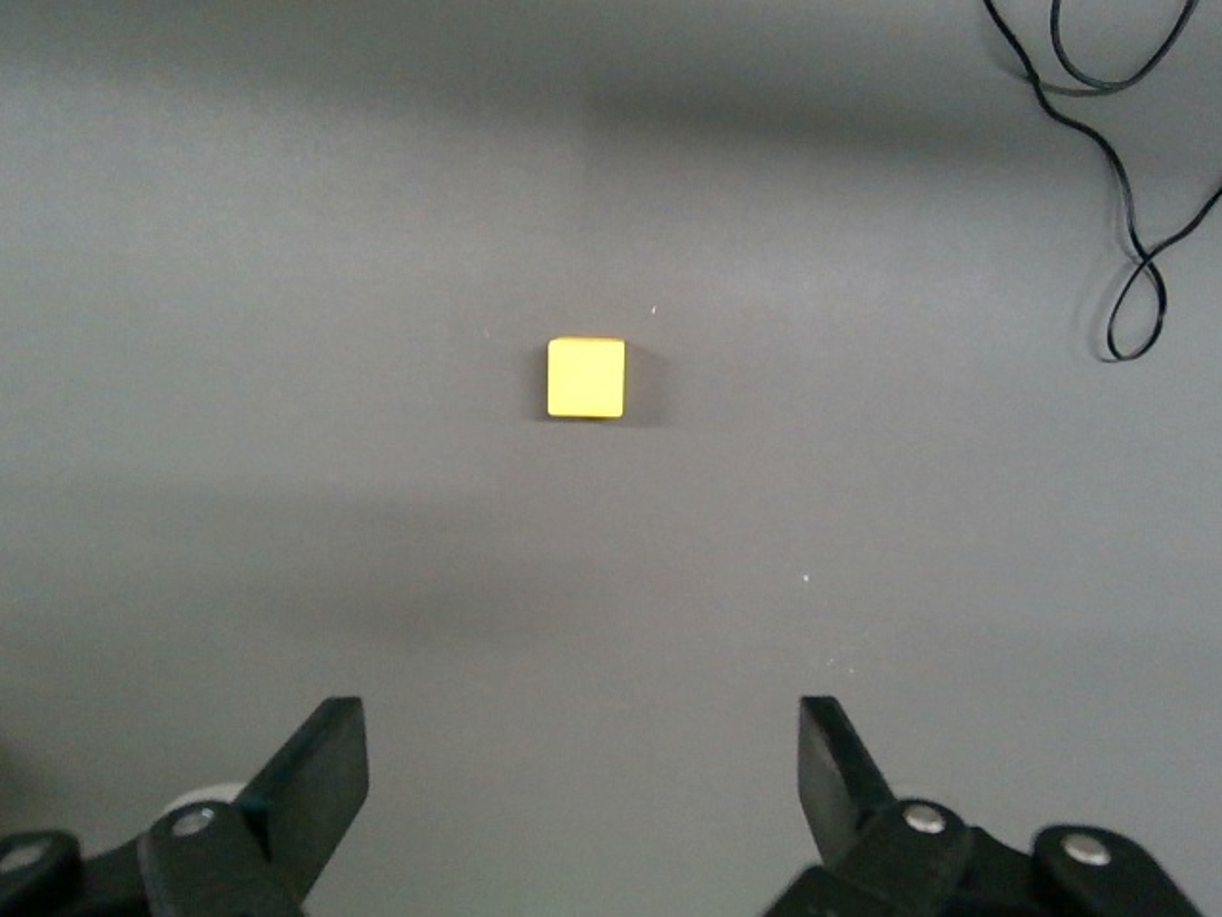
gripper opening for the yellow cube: 5.0 centimetres
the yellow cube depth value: 49.6 centimetres
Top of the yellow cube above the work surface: 4.7 centimetres
